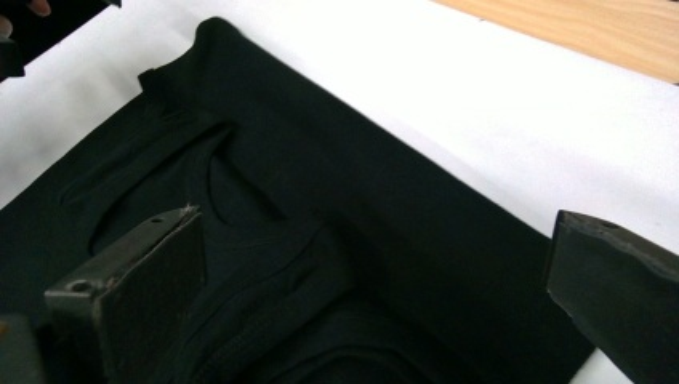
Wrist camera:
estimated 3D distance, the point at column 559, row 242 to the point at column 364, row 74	8.3 inches
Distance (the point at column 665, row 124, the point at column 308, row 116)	8.4 inches
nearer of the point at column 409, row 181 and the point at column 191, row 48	the point at column 409, row 181
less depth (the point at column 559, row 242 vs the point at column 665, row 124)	the point at column 559, row 242
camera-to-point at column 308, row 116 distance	10.0 inches
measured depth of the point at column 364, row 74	10.5 inches
